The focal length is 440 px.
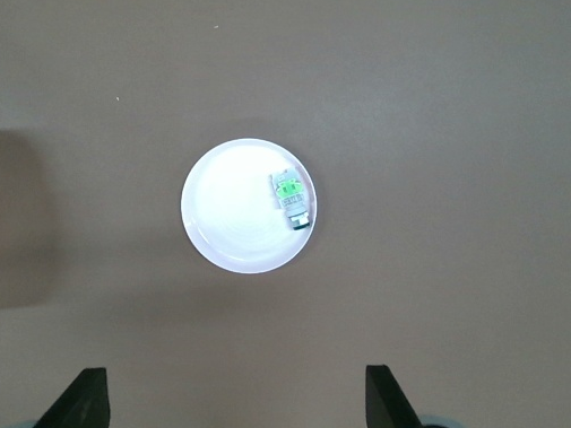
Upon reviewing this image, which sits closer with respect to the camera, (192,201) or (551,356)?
(192,201)

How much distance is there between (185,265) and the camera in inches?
24.36

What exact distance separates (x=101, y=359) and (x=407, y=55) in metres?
0.612

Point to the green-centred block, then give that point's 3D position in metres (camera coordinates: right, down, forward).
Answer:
[292, 197], at (0.008, -0.022, 0.582)

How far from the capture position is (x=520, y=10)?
23.12 inches

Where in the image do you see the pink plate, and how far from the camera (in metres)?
[247, 206], 0.606 metres

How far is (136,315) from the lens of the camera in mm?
626

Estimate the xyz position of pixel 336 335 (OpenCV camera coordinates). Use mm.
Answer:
(73, 176, 632)

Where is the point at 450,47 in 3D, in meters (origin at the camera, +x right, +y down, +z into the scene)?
(0.220, -0.222, 0.591)

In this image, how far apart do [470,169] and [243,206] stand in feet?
1.035

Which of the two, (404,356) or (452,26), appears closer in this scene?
(452,26)

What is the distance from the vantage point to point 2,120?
1.949ft

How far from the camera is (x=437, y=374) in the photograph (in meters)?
0.639

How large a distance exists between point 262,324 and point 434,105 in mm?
387

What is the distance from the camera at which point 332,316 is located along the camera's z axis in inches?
24.75

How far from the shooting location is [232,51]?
58.8 cm

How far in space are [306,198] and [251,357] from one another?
0.811ft

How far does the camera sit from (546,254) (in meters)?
0.621

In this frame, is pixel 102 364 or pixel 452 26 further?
pixel 102 364
